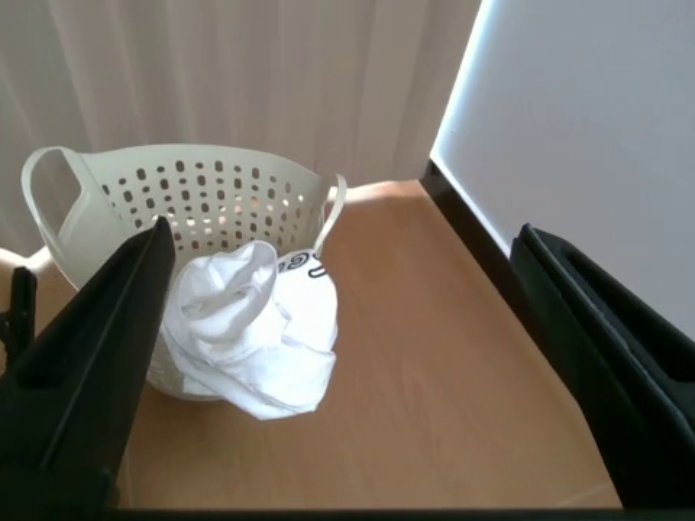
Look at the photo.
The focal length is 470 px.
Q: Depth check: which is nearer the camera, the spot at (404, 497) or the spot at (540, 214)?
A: Closer: the spot at (404, 497)
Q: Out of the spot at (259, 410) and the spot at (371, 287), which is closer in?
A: The spot at (259, 410) is closer to the camera.
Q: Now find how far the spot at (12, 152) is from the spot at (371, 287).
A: That's roughly 79.1 cm.
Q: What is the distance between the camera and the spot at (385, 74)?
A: It's roughly 104.4 cm from the lens.
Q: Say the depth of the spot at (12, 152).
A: Maybe 84.0 cm.
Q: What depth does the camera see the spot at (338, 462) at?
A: Depth: 79.5 cm.
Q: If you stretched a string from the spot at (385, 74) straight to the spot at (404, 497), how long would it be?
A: About 85.5 cm, straight-line.
